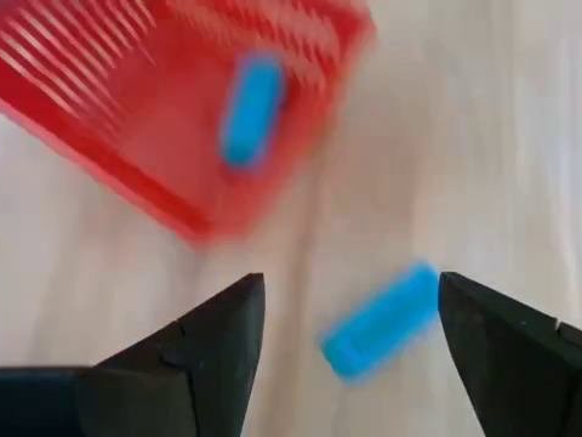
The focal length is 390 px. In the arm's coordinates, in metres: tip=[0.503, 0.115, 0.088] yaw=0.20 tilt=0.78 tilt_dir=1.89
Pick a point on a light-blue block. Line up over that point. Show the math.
Light-blue block: pixel (383, 321)
Spot straight below the gripper: (354, 324)
Offset right in the picture ≈ 0.013 m
Offset up in the picture ≈ 0.002 m
Picture right, in the arm's axes = (cos(yaw), sin(yaw)) = (cos(0.20), sin(0.20)) = (0.980, 0.199)
Picture up, in the arm's axes = (-sin(yaw), cos(yaw)) = (-0.199, 0.980)
Move = offset right × picture right + offset up × picture up = 0.013 × (0.980, 0.199) + 0.002 × (-0.199, 0.980) = (0.012, 0.005) m
New position = tip + move = (0.503, 0.115) + (0.012, 0.005) = (0.515, 0.120) m
Length of the move = √(0.012² + 0.005²) = 0.013 m
Lined up to begin with (within 0.02 m)? 0.013 < 0.02, so yes
